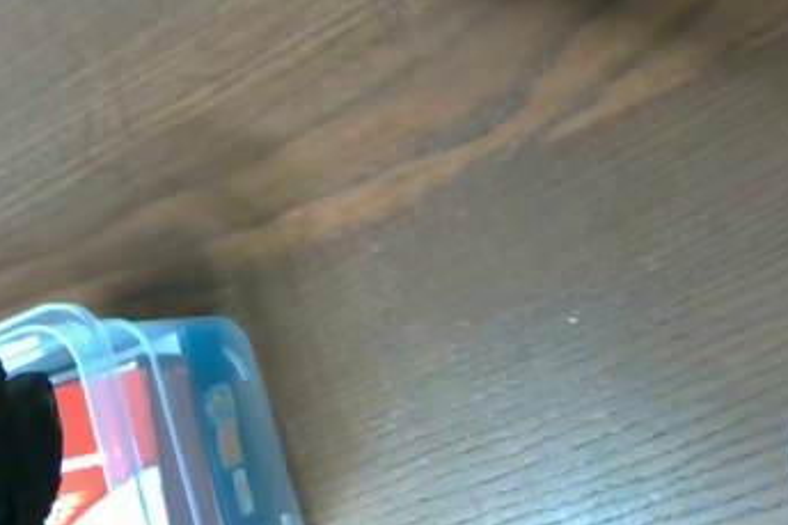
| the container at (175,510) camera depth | 0.246 metres |
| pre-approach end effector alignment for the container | Left by 0.084 metres; down by 0.135 metres |
